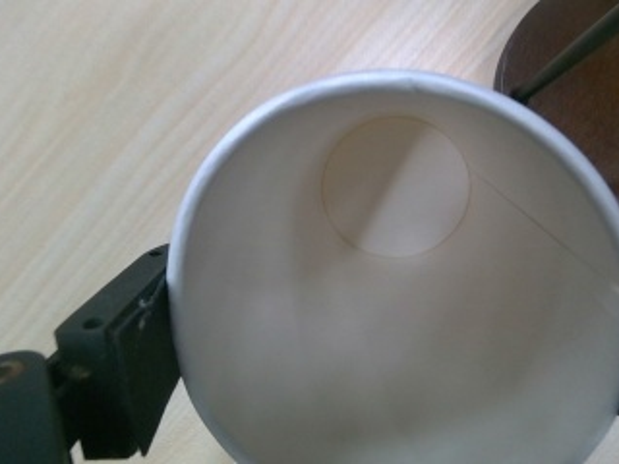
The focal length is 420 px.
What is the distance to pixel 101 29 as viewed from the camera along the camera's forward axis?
0.218 m

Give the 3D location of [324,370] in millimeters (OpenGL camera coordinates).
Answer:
(4, -34, -103)

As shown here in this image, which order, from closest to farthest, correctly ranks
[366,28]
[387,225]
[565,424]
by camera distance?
1. [565,424]
2. [387,225]
3. [366,28]

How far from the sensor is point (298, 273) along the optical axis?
12.7cm

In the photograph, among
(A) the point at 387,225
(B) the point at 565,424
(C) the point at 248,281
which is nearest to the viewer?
(B) the point at 565,424

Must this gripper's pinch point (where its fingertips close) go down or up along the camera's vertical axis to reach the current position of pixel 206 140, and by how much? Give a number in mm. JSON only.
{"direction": "up", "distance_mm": 52}

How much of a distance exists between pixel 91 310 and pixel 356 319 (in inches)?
3.05

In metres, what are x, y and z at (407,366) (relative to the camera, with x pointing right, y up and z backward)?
(0.026, -0.035, -0.108)

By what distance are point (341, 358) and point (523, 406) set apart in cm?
4.4

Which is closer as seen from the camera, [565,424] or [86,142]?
[565,424]

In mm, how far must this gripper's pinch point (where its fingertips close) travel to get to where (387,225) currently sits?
53

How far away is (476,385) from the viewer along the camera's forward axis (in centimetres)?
9.3

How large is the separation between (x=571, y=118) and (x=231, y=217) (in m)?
0.167

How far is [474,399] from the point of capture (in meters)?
0.091

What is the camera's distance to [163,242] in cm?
21.1

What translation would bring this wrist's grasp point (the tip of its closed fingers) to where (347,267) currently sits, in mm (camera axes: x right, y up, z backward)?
(-3, -7, -40)

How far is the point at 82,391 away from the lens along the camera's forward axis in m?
0.066

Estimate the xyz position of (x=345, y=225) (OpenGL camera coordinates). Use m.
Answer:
(0.014, 0.003, -0.164)

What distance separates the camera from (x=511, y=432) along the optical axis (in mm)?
82

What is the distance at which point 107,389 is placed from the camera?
0.216 feet

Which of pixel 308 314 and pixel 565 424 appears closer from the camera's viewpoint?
pixel 565 424

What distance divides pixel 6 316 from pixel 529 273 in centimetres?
24.2

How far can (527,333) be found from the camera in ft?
0.294

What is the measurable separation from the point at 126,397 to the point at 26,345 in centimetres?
19.2

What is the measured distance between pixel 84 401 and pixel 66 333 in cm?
1.2

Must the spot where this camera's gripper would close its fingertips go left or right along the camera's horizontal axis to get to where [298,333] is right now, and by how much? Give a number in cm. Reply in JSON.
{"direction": "left", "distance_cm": 2.0}
